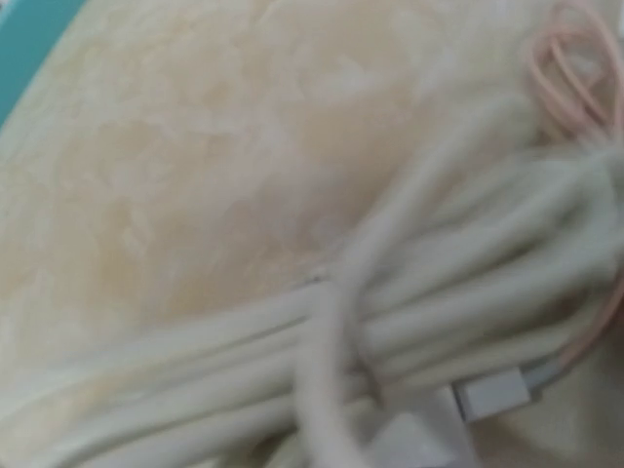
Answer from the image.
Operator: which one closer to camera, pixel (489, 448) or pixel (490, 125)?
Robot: The closer one is pixel (489, 448).
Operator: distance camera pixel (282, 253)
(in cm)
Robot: Roughly 15.8 centimeters.
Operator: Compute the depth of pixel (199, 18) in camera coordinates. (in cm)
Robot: It's 19.7 centimeters away.
